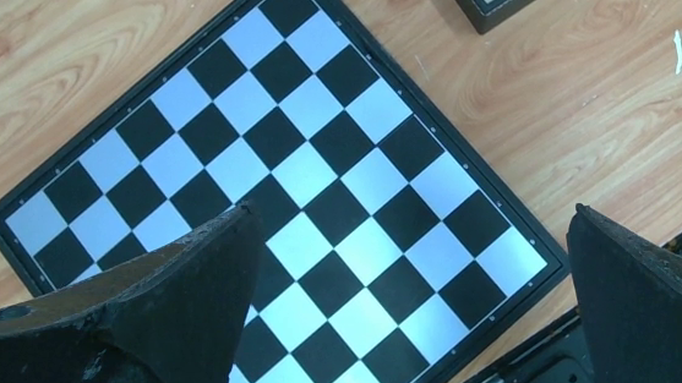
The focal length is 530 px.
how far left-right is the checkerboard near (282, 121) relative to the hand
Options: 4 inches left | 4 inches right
4 inches left
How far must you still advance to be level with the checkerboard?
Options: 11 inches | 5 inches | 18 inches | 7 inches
7 inches
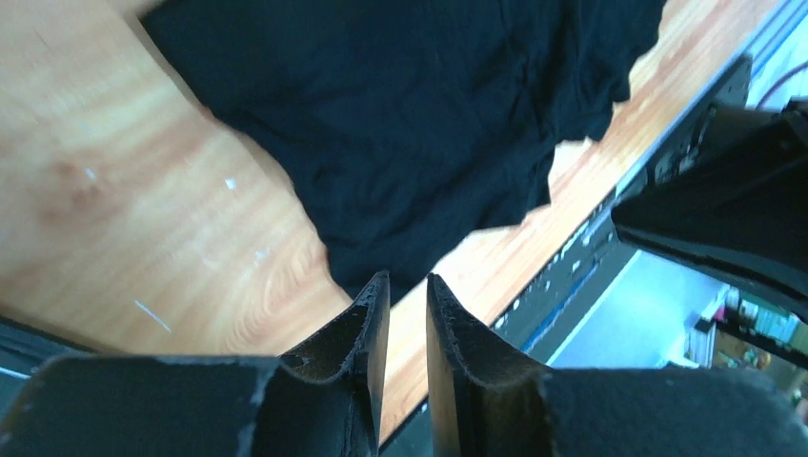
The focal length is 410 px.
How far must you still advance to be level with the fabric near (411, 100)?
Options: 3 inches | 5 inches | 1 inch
5 inches
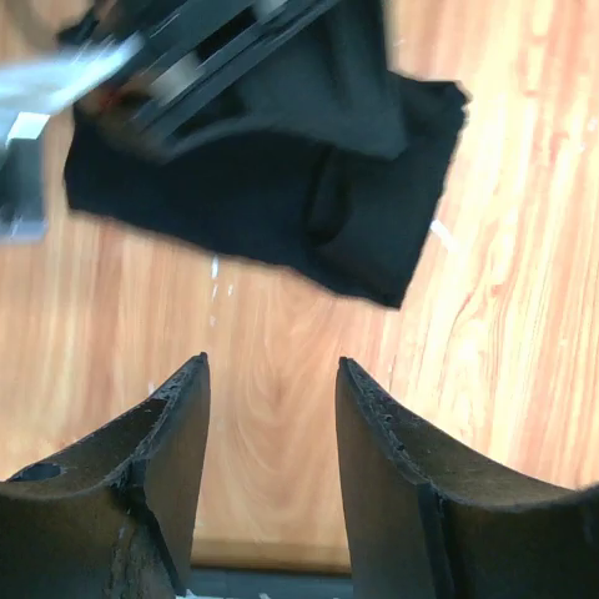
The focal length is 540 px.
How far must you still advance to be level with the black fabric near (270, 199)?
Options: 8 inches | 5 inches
5 inches
